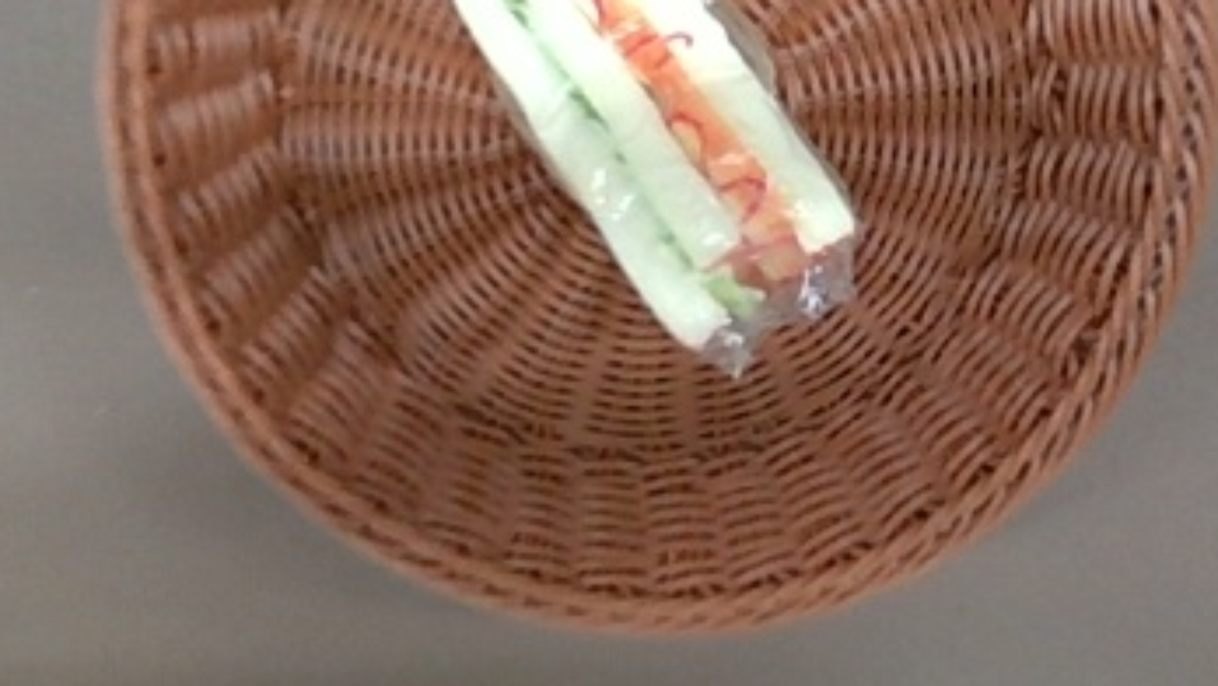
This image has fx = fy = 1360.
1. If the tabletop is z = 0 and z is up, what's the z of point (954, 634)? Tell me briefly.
It's 0.0 centimetres up.
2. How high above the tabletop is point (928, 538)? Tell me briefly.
Its height is 5.4 centimetres.
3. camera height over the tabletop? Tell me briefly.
It's 40.7 centimetres up.
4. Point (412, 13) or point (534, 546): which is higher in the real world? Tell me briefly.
Point (534, 546) is higher.
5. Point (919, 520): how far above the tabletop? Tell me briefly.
It's 4.9 centimetres up.
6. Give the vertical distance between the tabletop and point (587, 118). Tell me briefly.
Its height is 9.6 centimetres.
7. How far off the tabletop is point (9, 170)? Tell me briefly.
It's 0.0 centimetres up.
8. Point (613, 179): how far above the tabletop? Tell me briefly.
It's 10.9 centimetres up.
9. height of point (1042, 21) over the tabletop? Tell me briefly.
It's 1.7 centimetres up.
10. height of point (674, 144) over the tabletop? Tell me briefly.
Its height is 11.0 centimetres.
